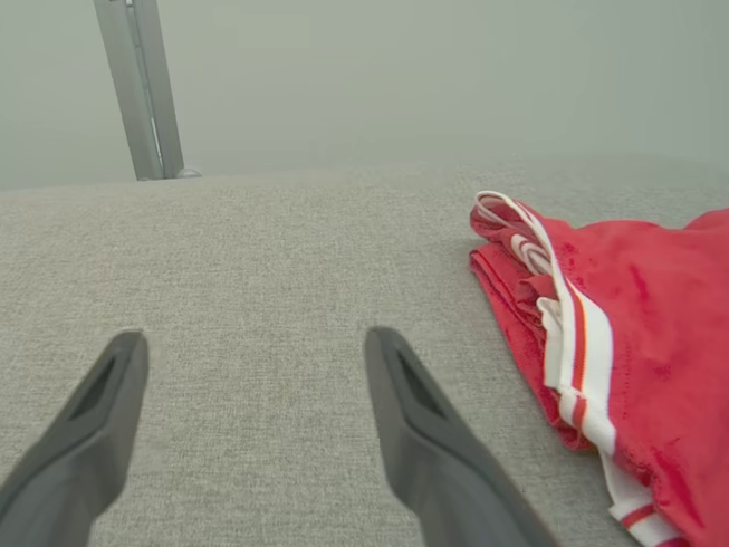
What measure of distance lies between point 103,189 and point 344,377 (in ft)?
0.99

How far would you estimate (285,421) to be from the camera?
0.22 meters

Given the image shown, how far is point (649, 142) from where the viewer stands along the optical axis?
0.83 m

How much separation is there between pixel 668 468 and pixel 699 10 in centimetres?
72.9

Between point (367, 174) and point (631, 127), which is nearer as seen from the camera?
point (367, 174)

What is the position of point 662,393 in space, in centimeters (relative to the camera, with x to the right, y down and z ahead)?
(10.0, 4.2, 21.2)

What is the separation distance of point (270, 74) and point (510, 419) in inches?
23.72

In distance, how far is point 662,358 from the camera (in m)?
0.22

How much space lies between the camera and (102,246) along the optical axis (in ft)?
1.06

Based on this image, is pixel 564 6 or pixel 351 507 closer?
pixel 351 507

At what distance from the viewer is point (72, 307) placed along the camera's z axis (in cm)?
26.7

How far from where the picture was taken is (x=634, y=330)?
0.23 meters

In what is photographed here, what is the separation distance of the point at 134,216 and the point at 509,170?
27.6 cm

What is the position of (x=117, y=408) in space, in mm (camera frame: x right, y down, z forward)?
(-38, 21, 80)

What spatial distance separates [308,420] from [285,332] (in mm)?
55

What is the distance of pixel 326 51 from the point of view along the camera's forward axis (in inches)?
27.87

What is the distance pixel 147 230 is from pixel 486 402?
23.1 centimetres

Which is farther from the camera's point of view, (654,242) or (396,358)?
(654,242)

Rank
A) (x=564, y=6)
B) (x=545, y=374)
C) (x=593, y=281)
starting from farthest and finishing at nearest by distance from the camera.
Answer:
(x=564, y=6), (x=593, y=281), (x=545, y=374)

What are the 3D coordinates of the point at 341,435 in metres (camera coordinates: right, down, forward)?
(-0.009, 0.063, 0.214)

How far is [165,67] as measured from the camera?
2.263ft

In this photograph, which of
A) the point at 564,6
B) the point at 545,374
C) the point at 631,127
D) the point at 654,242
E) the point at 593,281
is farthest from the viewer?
the point at 631,127

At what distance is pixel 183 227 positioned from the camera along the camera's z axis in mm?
347
